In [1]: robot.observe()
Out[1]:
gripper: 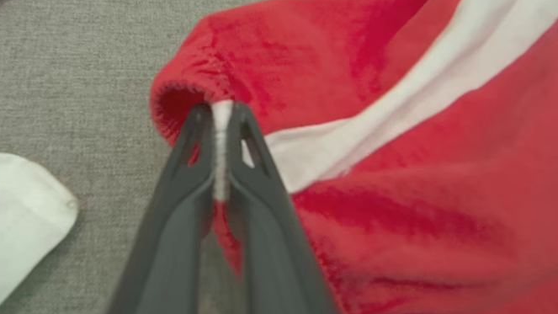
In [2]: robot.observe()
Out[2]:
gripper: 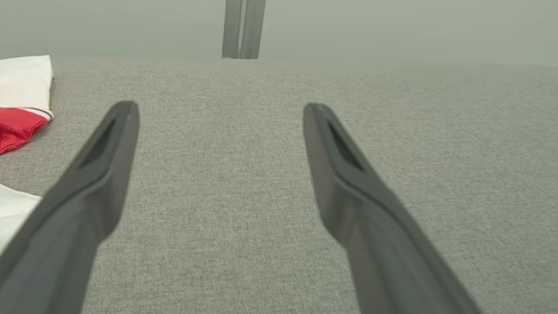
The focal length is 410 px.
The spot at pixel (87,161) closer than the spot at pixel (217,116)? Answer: yes
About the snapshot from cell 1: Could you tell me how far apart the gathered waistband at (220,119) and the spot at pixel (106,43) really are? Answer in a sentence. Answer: It comes to 8.9 centimeters.
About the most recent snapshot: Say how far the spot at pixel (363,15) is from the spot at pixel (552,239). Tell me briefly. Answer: Around 63.3 centimeters.
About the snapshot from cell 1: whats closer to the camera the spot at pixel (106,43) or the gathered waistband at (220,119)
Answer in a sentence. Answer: Pretty sure it's the gathered waistband at (220,119).
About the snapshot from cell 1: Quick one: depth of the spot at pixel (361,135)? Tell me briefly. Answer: Looks like 12.8 centimeters.
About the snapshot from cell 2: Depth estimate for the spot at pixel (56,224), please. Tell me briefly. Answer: Maybe 6.6 centimeters.
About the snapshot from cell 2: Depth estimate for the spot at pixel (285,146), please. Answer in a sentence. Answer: That's 36.0 centimeters.
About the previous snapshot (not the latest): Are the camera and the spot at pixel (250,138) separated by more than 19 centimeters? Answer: no
